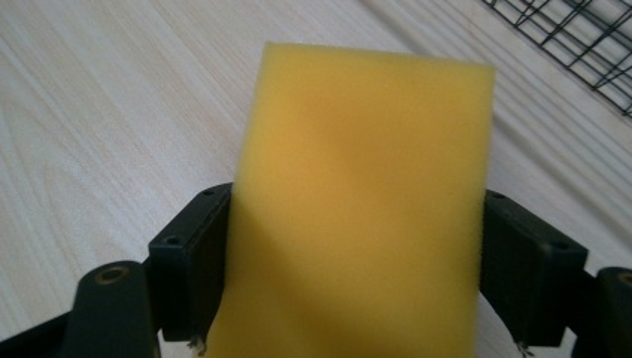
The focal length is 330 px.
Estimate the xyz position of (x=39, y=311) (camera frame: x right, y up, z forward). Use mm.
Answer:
(-108, -52, 126)

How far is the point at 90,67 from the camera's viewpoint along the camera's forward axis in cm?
14.9

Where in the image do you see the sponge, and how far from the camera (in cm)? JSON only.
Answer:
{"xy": [365, 172], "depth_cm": 8.7}

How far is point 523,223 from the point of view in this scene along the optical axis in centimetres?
7.3

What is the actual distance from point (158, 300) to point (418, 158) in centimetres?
7.0

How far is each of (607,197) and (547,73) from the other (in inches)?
2.05

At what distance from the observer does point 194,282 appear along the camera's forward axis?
0.068 m

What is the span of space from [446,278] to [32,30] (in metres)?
0.210

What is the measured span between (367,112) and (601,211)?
97mm

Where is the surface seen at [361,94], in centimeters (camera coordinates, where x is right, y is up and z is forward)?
(1.3, 2.3, 9.0)

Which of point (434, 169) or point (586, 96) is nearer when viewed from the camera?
point (434, 169)

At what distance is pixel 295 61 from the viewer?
0.095 metres

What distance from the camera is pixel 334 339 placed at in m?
0.082

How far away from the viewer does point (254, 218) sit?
0.088 meters

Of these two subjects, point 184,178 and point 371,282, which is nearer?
point 371,282

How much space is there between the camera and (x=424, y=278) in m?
0.082

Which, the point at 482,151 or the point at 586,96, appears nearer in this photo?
the point at 482,151

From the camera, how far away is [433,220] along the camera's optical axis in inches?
3.32
